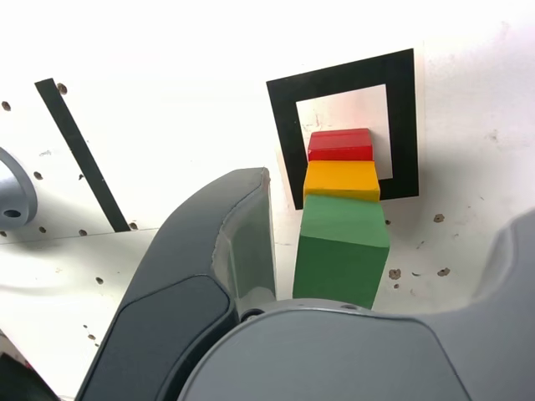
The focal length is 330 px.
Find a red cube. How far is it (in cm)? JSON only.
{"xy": [344, 144], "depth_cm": 21.1}
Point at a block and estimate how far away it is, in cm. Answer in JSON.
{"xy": [331, 179], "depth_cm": 18.9}
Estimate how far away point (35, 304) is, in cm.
42.5
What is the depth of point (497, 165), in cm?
22.9
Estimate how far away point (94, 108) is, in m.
0.269
